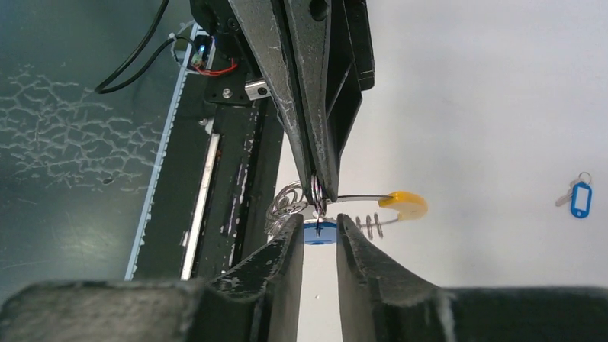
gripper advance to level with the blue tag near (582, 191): 176 millimeters.
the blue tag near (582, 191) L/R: Right.
